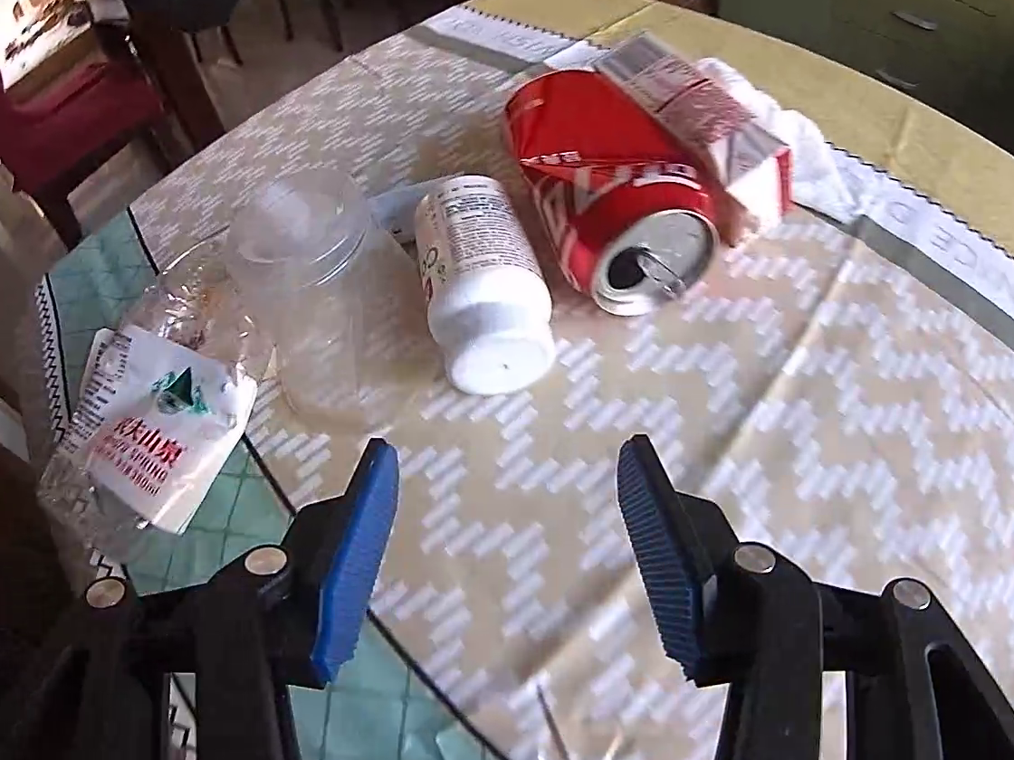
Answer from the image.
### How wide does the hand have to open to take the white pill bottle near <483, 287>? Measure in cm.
Somewhere near 4.4 cm.

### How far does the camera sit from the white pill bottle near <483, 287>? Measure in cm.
Close to 19.5 cm.

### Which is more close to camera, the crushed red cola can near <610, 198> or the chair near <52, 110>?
That's the crushed red cola can.

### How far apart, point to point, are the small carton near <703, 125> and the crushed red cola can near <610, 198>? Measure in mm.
I'd say 71 mm.

